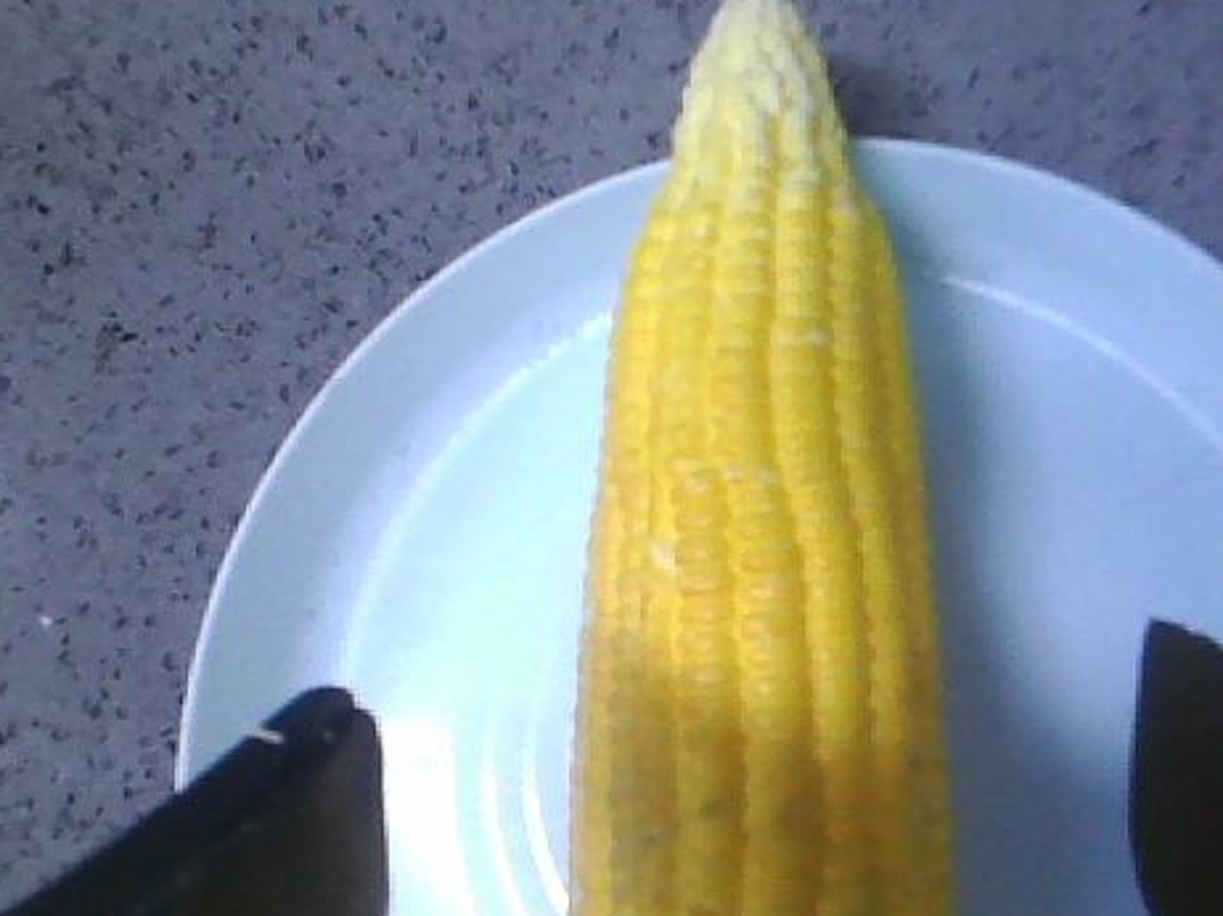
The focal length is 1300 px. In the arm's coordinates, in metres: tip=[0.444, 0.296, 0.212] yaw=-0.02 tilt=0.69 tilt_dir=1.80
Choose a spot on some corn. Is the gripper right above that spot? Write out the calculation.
Corn: at (763, 610)
Spot straight below the gripper: (843, 787)
Gap right in the picture ≈ -0.008 m
Gap up in the picture ≈ 0.021 m
Picture right, in the arm's axes = (cos(yaw), sin(yaw)) = (cos(-0.02), sin(-0.02)) = (1.000, -0.020)
Picture up, in the arm's axes = (-sin(yaw), cos(yaw)) = (0.020, 1.000)
Move = gap right * picture right + gap up * picture up = -0.008 * (1.000, -0.020) + 0.021 * (0.020, 1.000) = (-0.008, 0.021) m
Target = tip + move = (0.444, 0.296) + (-0.008, 0.021) = (0.436, 0.317) m
Length of the move = sqrt((-0.008)^2 + 0.021^2) = 0.022 m
Lined up (within 0.02 m)? 0.022 >= 0.02, so no
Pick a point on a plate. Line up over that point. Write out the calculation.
Plate: at (1147, 422)
Spot straight below the gripper: (843, 787)
Gap right in the picture ≈ 0.043 m
Gap up in the picture ≈ 0.053 m
Picture right, in the arm's axes = (cos(yaw), sin(yaw)) = (cos(-0.02), sin(-0.02)) = (1.000, -0.020)
Picture up, in the arm's axes = (-sin(yaw), cos(yaw)) = (0.020, 1.000)
Move = gap right * picture right + gap up * picture up = 0.043 * (1.000, -0.020) + 0.053 * (0.020, 1.000) = (0.044, 0.052) m
Target = tip + move = (0.444, 0.296) + (0.044, 0.052) = (0.488, 0.348) m
Length of the move = sqrt(0.044^2 + 0.052^2) = 0.068 m
Lined up before the move (within 0.02 m)? 0.068 >= 0.02, so no
